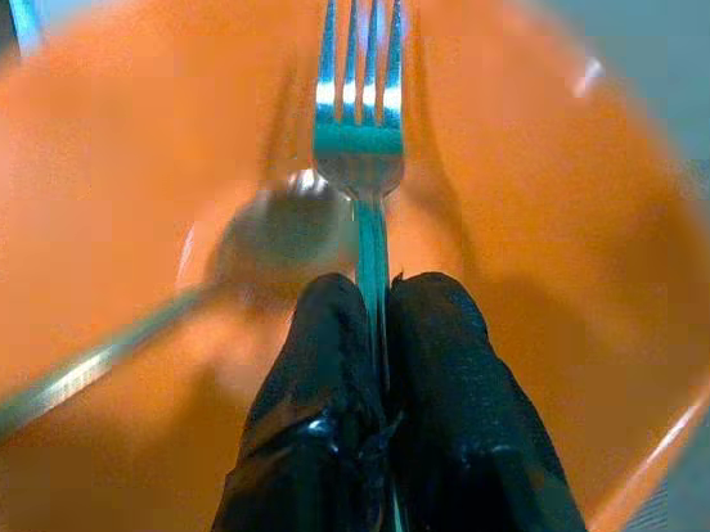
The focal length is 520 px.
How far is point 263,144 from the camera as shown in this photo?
16.8 centimetres

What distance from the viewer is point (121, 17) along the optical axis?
0.14 meters

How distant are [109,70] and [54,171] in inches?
1.30

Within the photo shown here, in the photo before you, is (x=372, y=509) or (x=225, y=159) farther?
(x=225, y=159)

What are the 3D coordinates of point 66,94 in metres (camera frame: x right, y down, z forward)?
(-0.081, -0.048, 0.143)

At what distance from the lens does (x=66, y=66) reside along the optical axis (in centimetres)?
14.0

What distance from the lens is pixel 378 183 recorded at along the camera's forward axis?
130 millimetres

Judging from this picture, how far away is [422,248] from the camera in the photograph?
17.0 centimetres

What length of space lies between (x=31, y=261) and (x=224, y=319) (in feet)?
0.18

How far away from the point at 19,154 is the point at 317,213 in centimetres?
8.6

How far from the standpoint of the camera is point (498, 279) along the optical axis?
0.532 ft

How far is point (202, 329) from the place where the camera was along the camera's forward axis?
160 millimetres

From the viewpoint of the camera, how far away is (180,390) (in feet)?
0.50

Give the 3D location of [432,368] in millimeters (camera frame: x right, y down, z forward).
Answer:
(10, 13, 69)

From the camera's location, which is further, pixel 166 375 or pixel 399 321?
pixel 166 375

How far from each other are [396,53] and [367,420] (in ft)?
0.35

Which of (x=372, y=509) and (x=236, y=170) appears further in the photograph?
(x=236, y=170)

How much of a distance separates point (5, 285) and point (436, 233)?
4.95 inches

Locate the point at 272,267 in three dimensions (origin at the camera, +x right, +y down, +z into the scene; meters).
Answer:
(-0.026, 0.001, 0.166)

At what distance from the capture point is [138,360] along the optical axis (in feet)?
0.50

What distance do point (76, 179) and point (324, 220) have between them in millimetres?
75
